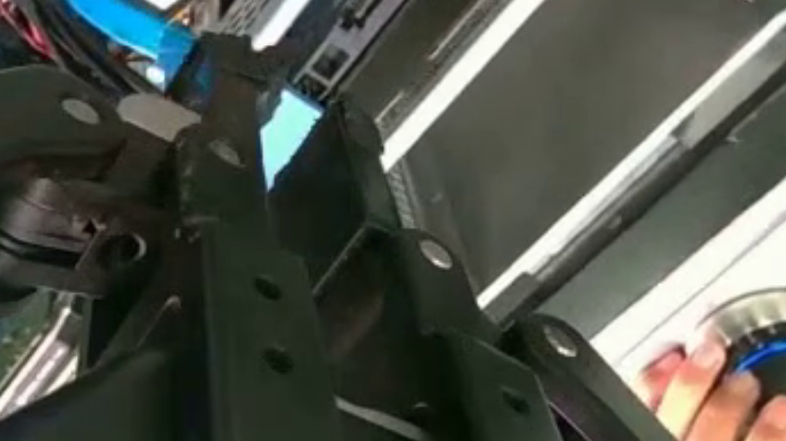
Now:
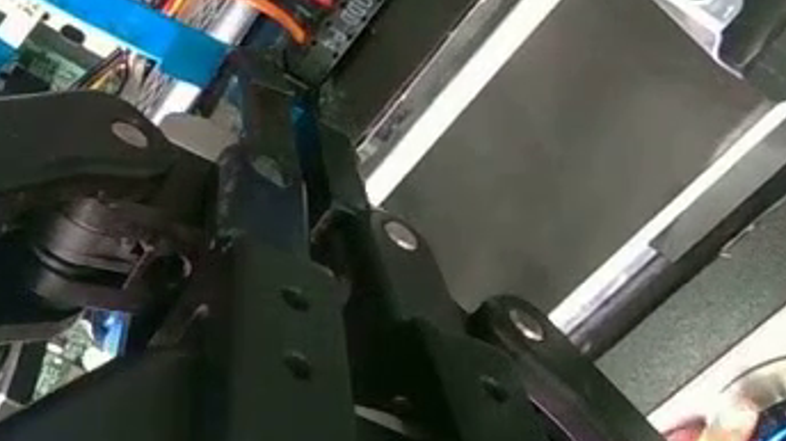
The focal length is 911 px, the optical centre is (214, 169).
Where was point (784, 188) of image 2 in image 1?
[781, 83]
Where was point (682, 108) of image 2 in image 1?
[693, 30]
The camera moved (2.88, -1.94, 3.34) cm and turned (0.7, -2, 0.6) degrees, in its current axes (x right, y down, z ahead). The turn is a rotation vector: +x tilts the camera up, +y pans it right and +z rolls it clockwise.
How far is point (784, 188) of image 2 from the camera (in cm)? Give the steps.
Match in image 1: (781, 83)
Lens distortion: too large to triangulate
Estimated depth ≈ 14.4 cm
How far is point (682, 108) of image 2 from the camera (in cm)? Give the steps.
Match in image 1: (693, 30)
Lens distortion: small
With the camera's turn undone = (693, 30) rotated by (-0.7, 2, -0.6) degrees = (732, 34)
Disparity in y = 34 − 108 = -74 px
Pixels from centre = 34 − 169 = -135 px
Depth = (focal length × move down − pixels from centre × move ahead) / disparity = (911 × (-1.94) − (-135) × 3.34) / (-74) = (-1767.34 − (-450.9)) / (-74) = -1316.44 / (-74) = 17.8 cm
